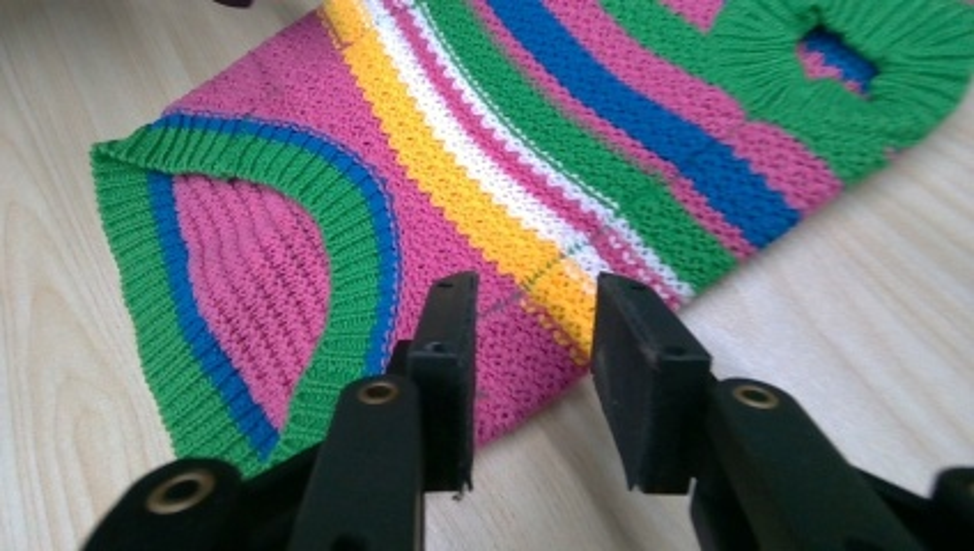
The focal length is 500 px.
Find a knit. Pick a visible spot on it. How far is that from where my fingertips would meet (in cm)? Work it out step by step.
Where the fingertips would meet: pixel (525, 304), depth ≈ 11.2 cm
Knit: pixel (536, 143), depth ≈ 14.6 cm
Forward = object depth − fingertip depth = 14.6 − 11.2 = 3.4 cm
Right of the fingertips ≈ 0.6 cm
Down from the fingertips ≈ -4.5 cm
Straight-line distance = √(forward² + right² + down²) = √(3.4² + 0.6² + (-4.5)²) = 5.7 cm
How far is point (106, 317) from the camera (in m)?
0.160
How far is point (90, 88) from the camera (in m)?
0.200
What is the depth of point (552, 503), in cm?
11.8
